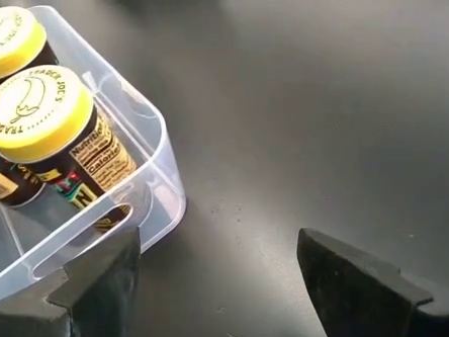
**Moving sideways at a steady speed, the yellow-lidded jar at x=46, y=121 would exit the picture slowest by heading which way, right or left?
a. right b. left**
a

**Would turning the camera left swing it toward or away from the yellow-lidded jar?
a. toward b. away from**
a

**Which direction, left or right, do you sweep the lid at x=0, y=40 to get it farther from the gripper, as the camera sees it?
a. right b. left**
b

